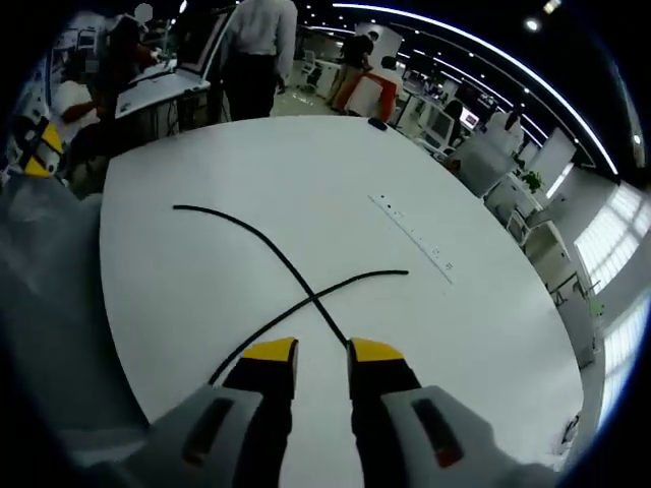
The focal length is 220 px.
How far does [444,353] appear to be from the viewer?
0.961 ft

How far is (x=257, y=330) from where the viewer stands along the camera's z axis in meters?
0.248

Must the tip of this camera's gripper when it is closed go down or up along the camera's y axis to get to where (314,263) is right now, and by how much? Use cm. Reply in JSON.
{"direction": "up", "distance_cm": 3.5}

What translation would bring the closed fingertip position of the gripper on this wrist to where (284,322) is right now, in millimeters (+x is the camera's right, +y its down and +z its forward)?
(-59, 38, 141)

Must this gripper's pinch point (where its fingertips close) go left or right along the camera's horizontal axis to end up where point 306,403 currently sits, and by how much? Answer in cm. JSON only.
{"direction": "left", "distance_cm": 2.7}

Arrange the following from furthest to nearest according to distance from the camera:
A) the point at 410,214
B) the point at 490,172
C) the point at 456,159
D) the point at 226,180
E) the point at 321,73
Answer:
1. the point at 321,73
2. the point at 456,159
3. the point at 490,172
4. the point at 410,214
5. the point at 226,180

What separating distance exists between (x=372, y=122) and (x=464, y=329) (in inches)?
36.42

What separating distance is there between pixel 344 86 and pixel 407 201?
11.217ft

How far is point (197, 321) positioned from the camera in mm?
230

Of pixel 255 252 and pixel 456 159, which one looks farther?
pixel 456 159

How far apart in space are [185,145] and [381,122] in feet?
2.794

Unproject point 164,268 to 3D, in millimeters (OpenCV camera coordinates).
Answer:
(-240, 33, 253)

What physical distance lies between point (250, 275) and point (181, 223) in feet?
0.528

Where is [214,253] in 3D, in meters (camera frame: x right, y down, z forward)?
(-0.169, 0.011, 0.295)

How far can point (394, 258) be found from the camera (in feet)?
1.286

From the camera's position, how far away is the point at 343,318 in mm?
293

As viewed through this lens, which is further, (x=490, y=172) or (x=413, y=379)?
(x=490, y=172)

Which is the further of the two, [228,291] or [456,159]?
[456,159]

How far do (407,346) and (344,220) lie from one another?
0.258 metres

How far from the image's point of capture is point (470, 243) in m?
0.519

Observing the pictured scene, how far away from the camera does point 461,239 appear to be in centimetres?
51.4

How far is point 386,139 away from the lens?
0.803 m

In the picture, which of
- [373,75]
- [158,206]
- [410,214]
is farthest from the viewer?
[373,75]

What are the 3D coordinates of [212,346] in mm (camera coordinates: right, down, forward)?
(-141, 123, 219)

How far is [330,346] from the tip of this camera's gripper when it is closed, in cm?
15.5

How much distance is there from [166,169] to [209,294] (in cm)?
33.5

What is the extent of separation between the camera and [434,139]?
84.94 inches
